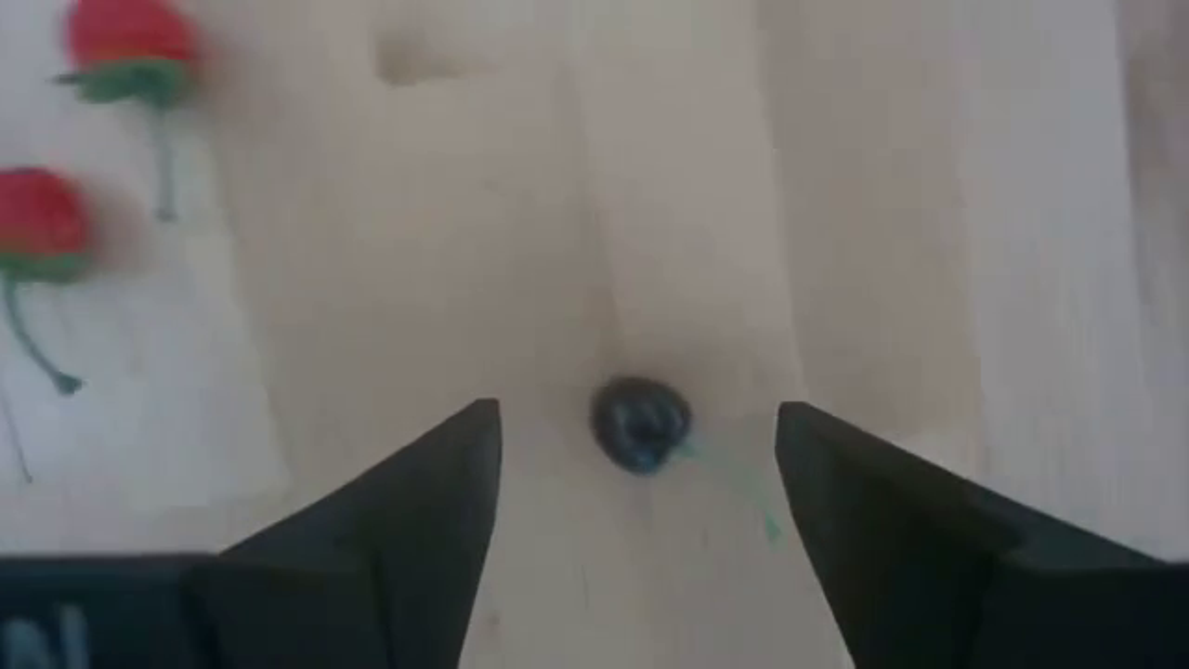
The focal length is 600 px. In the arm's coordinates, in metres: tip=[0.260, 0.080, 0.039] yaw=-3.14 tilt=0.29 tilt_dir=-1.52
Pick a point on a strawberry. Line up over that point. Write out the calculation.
Strawberry: at (43, 220)
Spot straight below the gripper: (639, 395)
Gap right in the picture ≈ -0.137 m
Gap up in the picture ≈ 0.041 m
Picture right, in the arm's axes = (cos(yaw), sin(yaw)) = (cos(-3.14), sin(-3.14)) = (-1.000, -0.002)
Picture up, in the arm's axes = (-sin(yaw), cos(yaw)) = (0.002, -1.000)
Move = gap right × picture right + gap up × picture up = -0.137 × (-1.000, -0.002) + 0.041 × (0.002, -1.000) = (0.137, -0.041) m
Target = tip + move = (0.260, 0.080) + (0.137, -0.041) = (0.397, 0.039) m
Distance to move = √(0.137² + (-0.041)²) = 0.143 m
Lined up before moving (within 0.02 m)? 0.143 ≥ 0.02, so no
